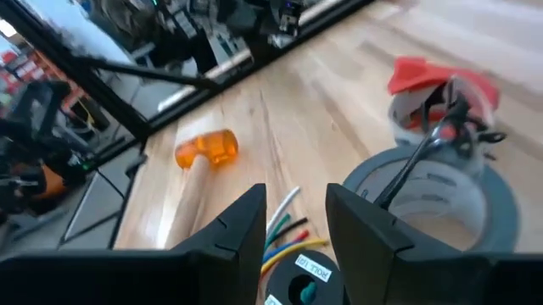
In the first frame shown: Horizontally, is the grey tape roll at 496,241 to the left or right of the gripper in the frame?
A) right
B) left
A)
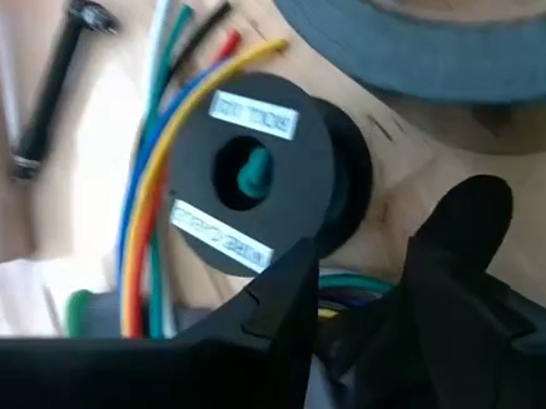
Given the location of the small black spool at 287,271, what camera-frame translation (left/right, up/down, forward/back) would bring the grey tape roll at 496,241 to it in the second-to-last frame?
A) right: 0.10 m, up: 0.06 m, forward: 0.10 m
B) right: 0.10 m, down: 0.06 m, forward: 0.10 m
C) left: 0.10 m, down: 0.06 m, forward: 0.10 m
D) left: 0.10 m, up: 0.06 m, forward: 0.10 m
C)
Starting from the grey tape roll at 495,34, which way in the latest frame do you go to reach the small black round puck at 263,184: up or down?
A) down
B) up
A)
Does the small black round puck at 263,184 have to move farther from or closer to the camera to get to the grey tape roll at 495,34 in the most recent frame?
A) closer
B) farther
A)
